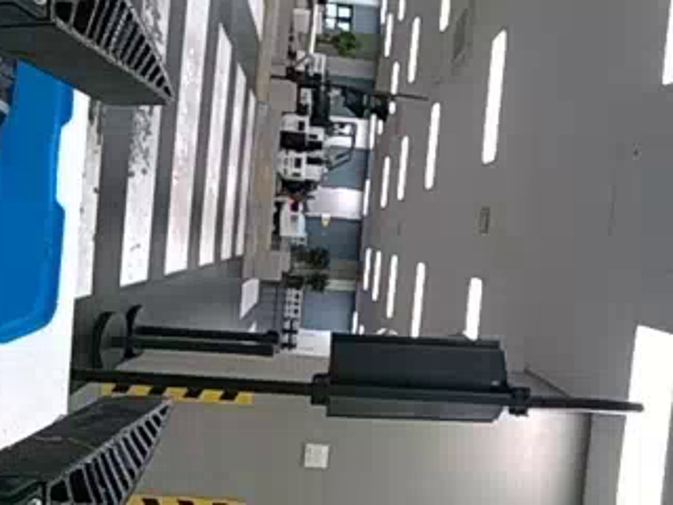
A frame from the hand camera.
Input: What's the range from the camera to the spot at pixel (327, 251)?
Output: Depth: 448.8 inches.
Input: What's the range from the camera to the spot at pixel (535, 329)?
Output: Depth: 125.1 inches.
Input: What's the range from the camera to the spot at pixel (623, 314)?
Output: Depth: 89.3 inches.
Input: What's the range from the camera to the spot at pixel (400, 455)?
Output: Depth: 93.9 inches.
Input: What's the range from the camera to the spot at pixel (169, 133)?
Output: Depth: 118.6 inches.
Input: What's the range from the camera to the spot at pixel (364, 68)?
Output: Depth: 429.1 inches.
